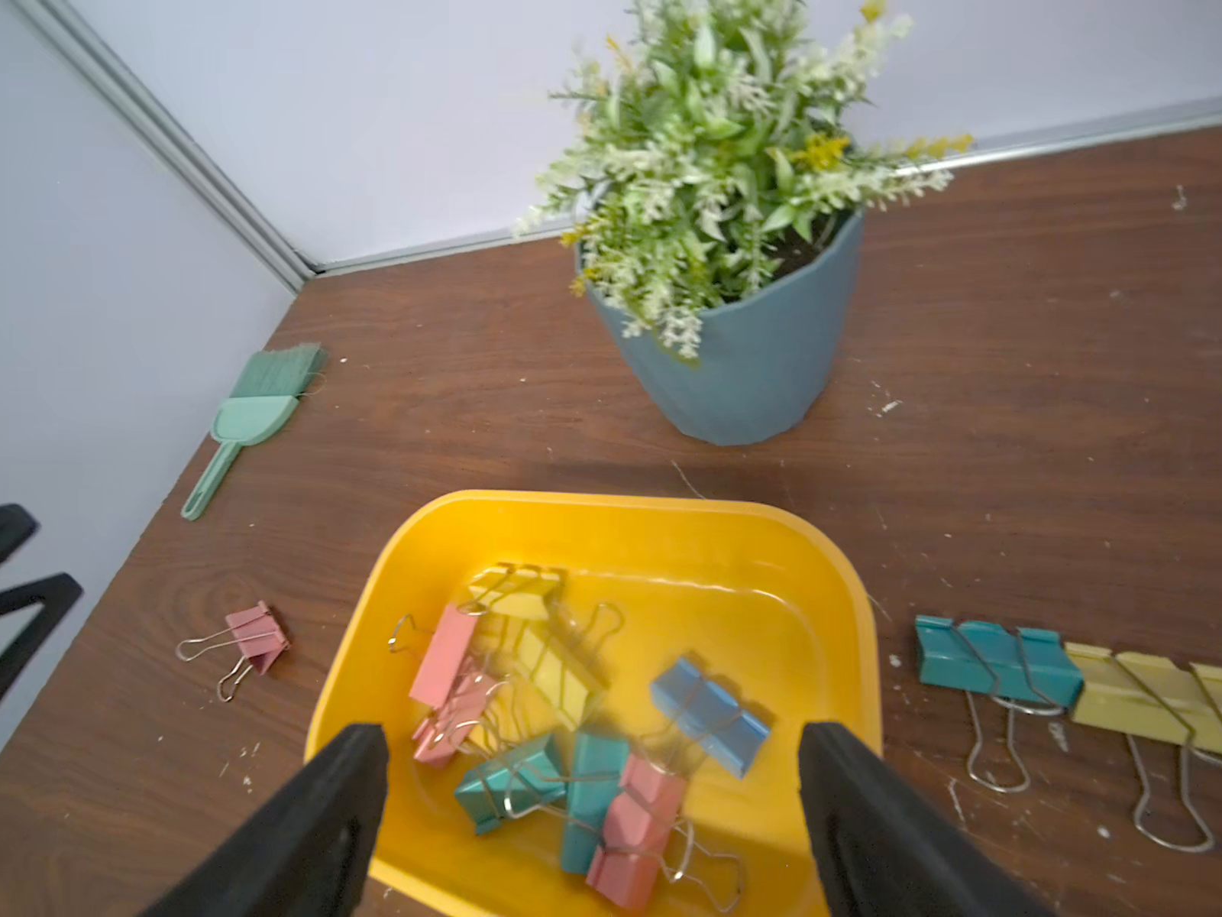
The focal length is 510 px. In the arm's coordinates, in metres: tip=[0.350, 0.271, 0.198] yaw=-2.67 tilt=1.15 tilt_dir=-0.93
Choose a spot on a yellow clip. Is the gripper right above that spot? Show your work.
Yellow clip: pixel (1171, 697)
Going straight down, the gripper lands at: (716, 834)
Offset right in the picture ≈ 0.172 m
Offset up in the picture ≈ 0.035 m
Picture right, in the arm's axes = (cos(yaw), sin(yaw)) = (cos(-2.67), sin(-2.67)) = (-0.891, -0.454)
Picture up, in the arm's axes = (-sin(yaw), cos(yaw)) = (0.454, -0.891)
Move = offset right × picture right + offset up × picture up = 0.172 × (-0.891, -0.454) + 0.035 × (0.454, -0.891) = (-0.137, -0.109) m
Goal = tip + move = (0.350, 0.271) + (-0.137, -0.109) = (0.213, 0.162) m
Length of the move = √((-0.137)² + (-0.109)²) = 0.175 m
Lined up (within 0.02 m)? 0.175 ≥ 0.02, so no
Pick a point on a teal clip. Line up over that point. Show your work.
Teal clip: pixel (995, 659)
Going straight down, the gripper lands at: (716, 834)
Offset right in the picture ≈ 0.124 m
Offset up in the picture ≈ 0.054 m
Picture right, in the arm's axes = (cos(yaw), sin(yaw)) = (cos(-2.67), sin(-2.67)) = (-0.891, -0.454)
Picture up, in the arm's axes = (-sin(yaw), cos(yaw)) = (0.454, -0.891)
Move = offset right × picture right + offset up × picture up = 0.124 × (-0.891, -0.454) + 0.054 × (0.454, -0.891) = (-0.086, -0.104) m
Goal = tip + move = (0.350, 0.271) + (-0.086, -0.104) = (0.264, 0.167) m
Length of the move = √((-0.086)² + (-0.104)²) = 0.135 m
Lined up before moving (within 0.02 m)? 0.135 ≥ 0.02, so no
